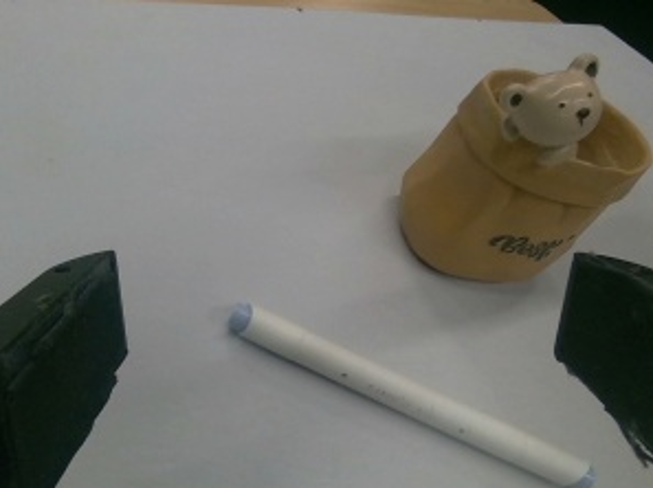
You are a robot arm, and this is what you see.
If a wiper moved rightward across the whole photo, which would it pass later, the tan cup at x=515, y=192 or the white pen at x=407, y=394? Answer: the tan cup
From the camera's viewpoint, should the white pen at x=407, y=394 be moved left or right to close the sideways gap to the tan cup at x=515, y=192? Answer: right
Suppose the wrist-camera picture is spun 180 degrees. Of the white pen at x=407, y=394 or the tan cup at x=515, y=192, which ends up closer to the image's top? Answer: the white pen
